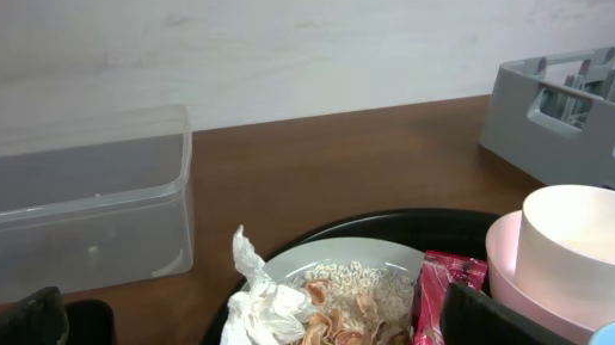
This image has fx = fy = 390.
To point the jaws dead-on at the small light-blue cup, how much should they move horizontally and vertically in the tool frame (cm)? Answer: 15.9 centimeters right, 7.2 centimeters down.
Along the line the hand is pointing, how far ahead of the fingertips does the round tray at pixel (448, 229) lie (cm)? Answer: About 22.5 centimeters.
From the wrist camera view, how far is the bowl at pixel (580, 222) from the fingertips (cm)? Answer: About 27.1 centimeters.
